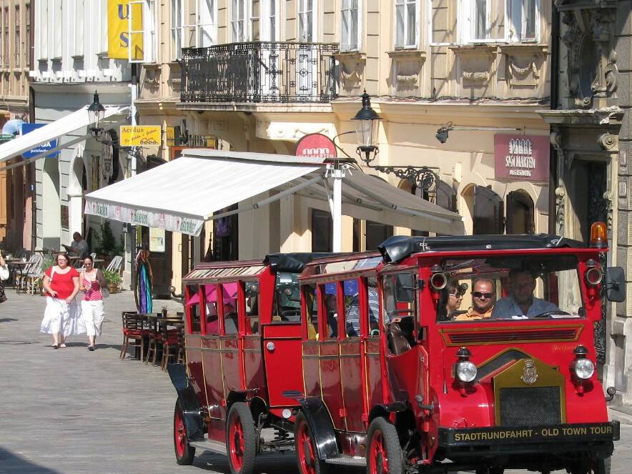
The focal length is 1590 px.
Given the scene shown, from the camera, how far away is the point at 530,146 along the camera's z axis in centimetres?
2076

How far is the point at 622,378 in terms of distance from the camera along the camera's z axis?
18.0m

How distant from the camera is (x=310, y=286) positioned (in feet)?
41.0

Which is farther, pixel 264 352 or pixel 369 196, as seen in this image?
pixel 369 196

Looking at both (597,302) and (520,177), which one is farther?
(520,177)

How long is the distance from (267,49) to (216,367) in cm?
1390

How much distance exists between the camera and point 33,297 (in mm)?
38028

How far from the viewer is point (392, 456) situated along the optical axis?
1034 cm

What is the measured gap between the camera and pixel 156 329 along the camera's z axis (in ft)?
77.5

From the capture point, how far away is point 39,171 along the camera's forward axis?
47.1m

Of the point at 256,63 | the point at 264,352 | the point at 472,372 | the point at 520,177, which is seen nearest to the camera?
the point at 472,372

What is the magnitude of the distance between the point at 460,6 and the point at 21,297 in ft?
61.2

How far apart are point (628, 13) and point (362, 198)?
4754 millimetres

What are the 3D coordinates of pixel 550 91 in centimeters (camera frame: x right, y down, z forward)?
(296, -183, 2007)

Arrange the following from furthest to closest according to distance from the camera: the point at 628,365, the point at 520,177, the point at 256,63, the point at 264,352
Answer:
the point at 256,63 > the point at 520,177 > the point at 628,365 > the point at 264,352

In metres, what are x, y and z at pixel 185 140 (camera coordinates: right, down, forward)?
(-2.81, -2.08, 34.24)

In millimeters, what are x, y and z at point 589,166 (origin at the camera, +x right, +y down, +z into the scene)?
(3333, -863, 19347)

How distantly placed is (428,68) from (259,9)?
7.99m

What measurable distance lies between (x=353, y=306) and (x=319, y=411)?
897 millimetres

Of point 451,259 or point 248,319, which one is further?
point 248,319

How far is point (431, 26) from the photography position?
2350 cm

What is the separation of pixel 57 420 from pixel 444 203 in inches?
305

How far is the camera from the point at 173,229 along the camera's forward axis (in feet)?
64.1
